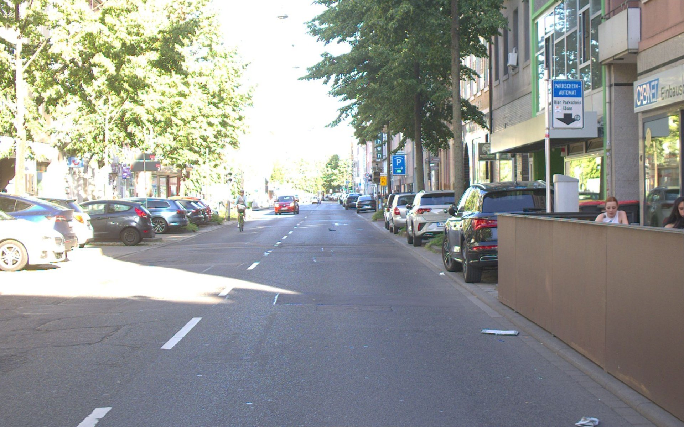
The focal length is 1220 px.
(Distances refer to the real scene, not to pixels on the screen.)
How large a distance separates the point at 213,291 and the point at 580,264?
753 centimetres

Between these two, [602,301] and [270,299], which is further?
[270,299]

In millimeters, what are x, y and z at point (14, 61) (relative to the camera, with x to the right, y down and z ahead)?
(-8338, -3768, 31235)

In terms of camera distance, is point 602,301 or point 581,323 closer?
point 602,301

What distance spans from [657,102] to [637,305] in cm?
1576

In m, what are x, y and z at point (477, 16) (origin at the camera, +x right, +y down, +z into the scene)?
(3.59, -4.99, 31.87)

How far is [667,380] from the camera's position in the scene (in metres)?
8.53

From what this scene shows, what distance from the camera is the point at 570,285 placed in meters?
12.3

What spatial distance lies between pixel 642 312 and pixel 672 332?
84 centimetres

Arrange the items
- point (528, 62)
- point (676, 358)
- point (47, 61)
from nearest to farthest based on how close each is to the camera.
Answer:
point (676, 358), point (47, 61), point (528, 62)

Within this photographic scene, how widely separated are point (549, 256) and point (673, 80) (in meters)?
10.9

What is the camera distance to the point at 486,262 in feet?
64.5

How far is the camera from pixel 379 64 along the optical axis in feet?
141

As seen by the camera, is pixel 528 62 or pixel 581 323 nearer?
pixel 581 323

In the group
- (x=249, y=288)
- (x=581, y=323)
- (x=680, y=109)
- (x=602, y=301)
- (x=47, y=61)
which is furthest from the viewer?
(x=47, y=61)

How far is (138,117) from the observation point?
42644 mm

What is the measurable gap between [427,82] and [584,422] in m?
33.0

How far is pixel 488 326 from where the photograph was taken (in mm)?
13957

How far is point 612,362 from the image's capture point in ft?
33.9

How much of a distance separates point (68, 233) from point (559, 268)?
1492 cm

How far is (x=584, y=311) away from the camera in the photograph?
450 inches

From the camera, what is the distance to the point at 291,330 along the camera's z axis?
13.0 m

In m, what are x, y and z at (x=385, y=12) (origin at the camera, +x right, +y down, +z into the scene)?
(1.17, -4.98, 31.06)
